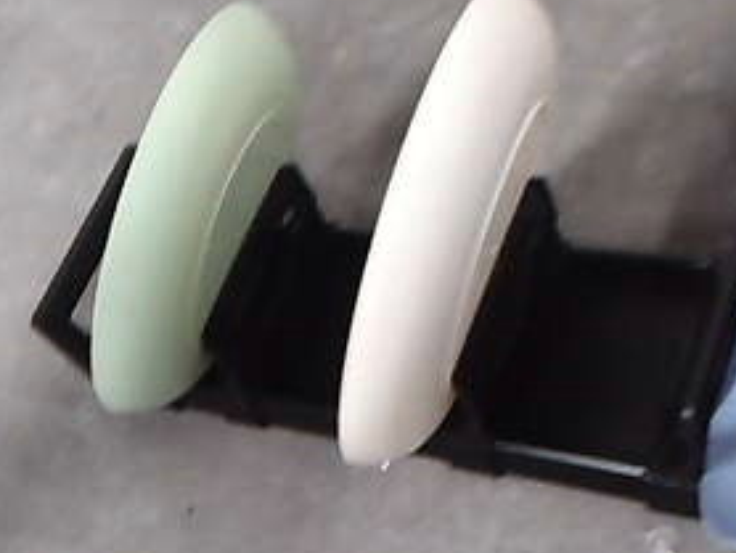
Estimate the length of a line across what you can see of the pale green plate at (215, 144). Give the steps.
Physical size ~ 18.4 cm
Opposite edges: (110, 409), (267, 18)
Apparent size = sqrt((267 - 110)**2 + (409 - 18)**2) = 421 px
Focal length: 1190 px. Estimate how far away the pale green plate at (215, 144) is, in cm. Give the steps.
Depth = focal length * physical size / apparent size = 1190 * 18.4 / 421 = 52.0 cm
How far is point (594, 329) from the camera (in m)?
0.539
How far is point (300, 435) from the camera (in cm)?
59.3
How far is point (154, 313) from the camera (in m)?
0.499
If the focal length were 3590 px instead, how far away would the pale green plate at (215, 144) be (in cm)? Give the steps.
Depth = focal length * physical size / apparent size = 3590 * 18.4 / 421 = 156.9 cm
